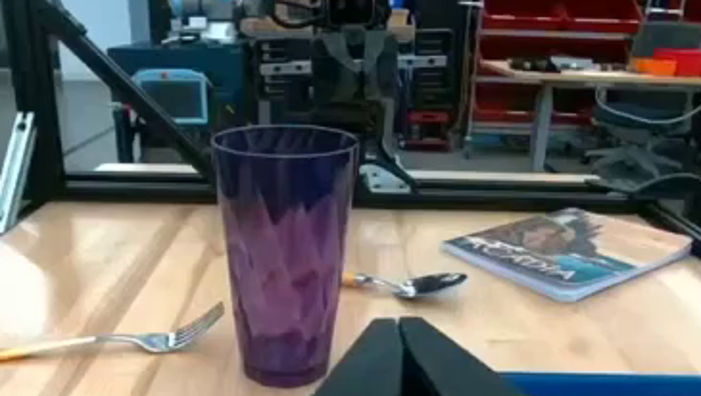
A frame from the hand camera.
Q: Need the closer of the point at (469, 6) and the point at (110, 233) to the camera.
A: point at (110, 233)
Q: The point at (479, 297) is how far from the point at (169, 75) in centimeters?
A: 227.2
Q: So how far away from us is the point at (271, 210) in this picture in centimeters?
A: 35.0
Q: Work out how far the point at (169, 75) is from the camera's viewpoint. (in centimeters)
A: 255.5
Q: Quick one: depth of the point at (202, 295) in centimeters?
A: 51.3
